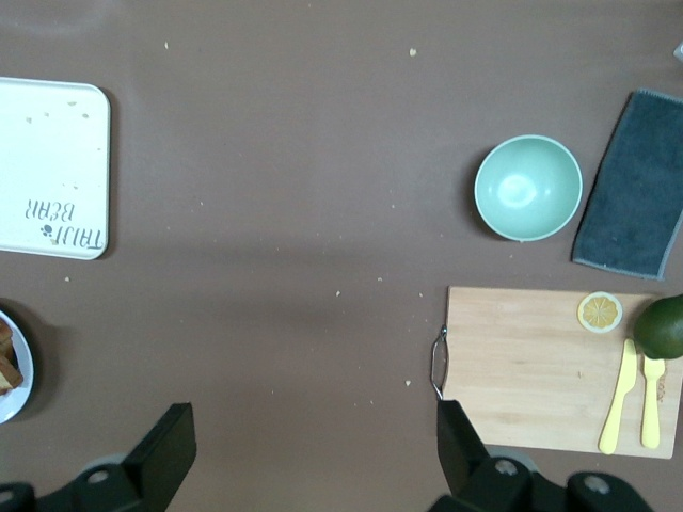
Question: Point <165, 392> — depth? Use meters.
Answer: The depth is 0.67 meters.

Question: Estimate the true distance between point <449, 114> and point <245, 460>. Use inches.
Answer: Approximately 24 inches.

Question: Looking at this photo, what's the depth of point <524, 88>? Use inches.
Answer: 22 inches, roughly.

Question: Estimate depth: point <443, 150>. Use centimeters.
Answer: Close to 58 centimeters.

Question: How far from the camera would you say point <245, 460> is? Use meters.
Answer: That's 0.67 meters.

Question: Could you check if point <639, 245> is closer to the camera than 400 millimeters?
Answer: no

